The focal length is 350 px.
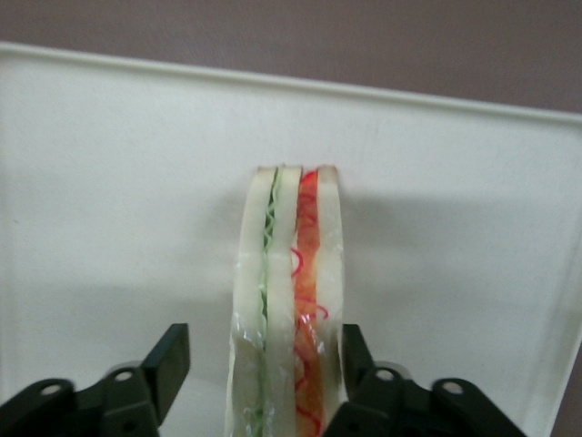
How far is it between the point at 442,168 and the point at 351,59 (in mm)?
82

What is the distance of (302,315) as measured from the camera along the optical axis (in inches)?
6.00

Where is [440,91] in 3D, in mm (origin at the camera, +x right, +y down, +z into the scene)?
(83, -74, 197)

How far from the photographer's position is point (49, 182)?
8.21 inches

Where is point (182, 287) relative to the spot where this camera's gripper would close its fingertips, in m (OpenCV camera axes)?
(-0.058, -0.012, 0.060)

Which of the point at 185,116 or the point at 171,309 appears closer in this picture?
the point at 185,116

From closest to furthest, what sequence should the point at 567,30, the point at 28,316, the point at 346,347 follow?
the point at 346,347 → the point at 567,30 → the point at 28,316

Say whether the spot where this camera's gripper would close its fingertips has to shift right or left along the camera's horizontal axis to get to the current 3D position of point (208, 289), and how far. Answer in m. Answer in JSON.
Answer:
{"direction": "left", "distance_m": 0.042}

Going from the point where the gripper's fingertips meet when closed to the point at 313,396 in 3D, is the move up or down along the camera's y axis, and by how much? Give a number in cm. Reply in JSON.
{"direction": "down", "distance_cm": 2.1}

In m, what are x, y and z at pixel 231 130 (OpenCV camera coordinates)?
(-0.036, -0.053, 0.202)

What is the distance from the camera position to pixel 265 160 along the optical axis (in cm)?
20.6

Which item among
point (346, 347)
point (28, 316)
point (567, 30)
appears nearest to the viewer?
point (346, 347)

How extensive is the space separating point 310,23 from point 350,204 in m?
0.10

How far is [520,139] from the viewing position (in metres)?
0.20

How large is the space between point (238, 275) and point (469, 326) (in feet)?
0.53

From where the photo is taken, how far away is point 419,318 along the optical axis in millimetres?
228

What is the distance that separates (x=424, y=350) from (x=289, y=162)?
5.98 inches

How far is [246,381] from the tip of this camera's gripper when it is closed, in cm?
2.2

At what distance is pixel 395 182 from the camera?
0.684 feet

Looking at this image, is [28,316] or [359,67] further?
[28,316]

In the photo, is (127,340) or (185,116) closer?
(185,116)

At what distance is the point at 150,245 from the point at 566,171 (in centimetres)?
25.4

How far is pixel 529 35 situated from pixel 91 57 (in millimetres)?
241

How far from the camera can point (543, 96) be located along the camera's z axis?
19.8 cm

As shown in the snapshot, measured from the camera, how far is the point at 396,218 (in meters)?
0.21

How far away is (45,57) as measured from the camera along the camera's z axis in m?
0.19

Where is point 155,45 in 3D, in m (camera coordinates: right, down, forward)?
(-0.076, -0.098, 0.193)
